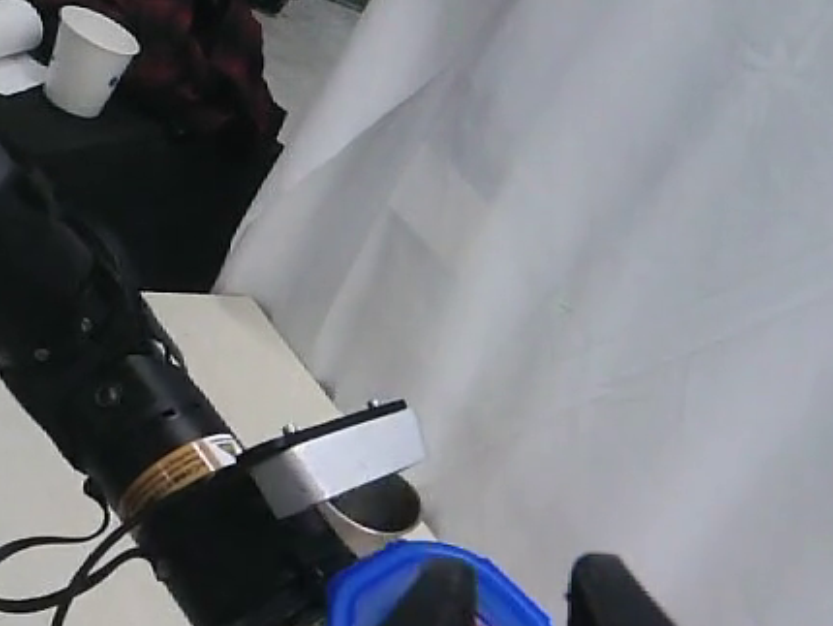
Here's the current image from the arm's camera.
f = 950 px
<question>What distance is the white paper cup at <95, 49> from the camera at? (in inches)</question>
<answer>approximately 36.8 in</answer>
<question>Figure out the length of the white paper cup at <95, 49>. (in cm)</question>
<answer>approximately 10.1 cm</answer>
